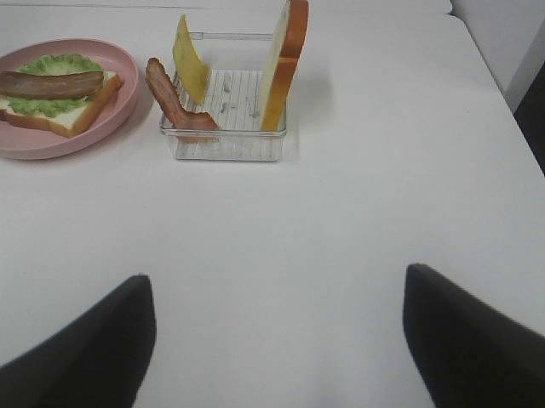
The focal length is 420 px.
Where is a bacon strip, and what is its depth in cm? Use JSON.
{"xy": [159, 84], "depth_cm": 43.7}
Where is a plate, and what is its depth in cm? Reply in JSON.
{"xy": [20, 144], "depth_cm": 48.5}
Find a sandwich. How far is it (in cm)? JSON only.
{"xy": [57, 93], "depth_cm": 50.0}
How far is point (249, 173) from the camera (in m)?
0.464
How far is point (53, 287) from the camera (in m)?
0.377
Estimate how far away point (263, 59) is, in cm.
57.1
